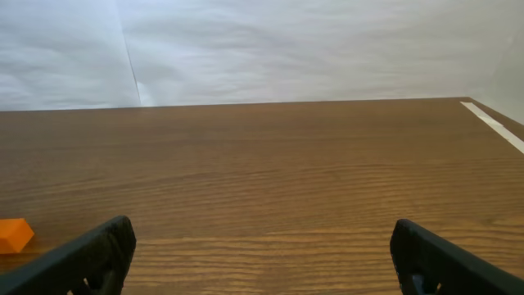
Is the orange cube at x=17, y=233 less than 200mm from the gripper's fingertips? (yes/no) No
